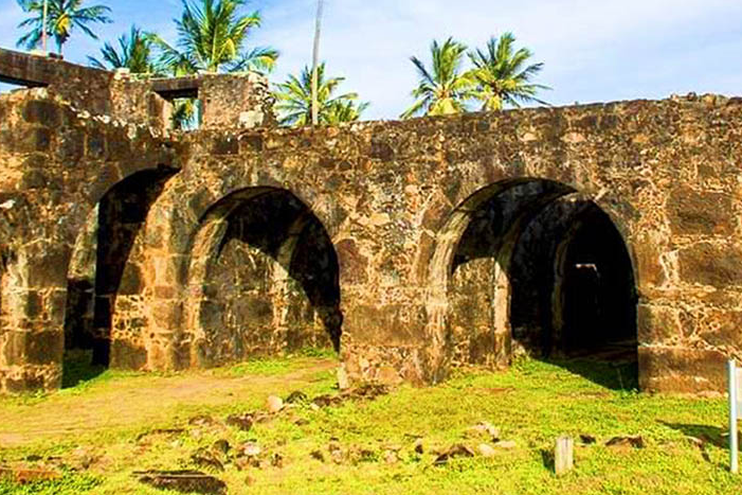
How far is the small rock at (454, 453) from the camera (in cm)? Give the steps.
Edge pixels: (434, 459), (474, 452)
Actual size ≈ 37.2 cm
Size in pixels = √((474 - 434)² + (459 - 452)²) = 41 px
Focal length ≈ 910 px
Depth = focal length × actual size / size in pixels = 910 × 37.2 / 41 = 825.7 cm
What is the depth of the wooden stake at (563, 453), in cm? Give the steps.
Edge pixels: (563, 435), (563, 475)
Actual size ≈ 34.2 cm
Size in pixels = 475 - 435 = 40 px
Depth = focal length × actual size / size in pixels = 910 × 34.2 / 40 = 778.1 cm
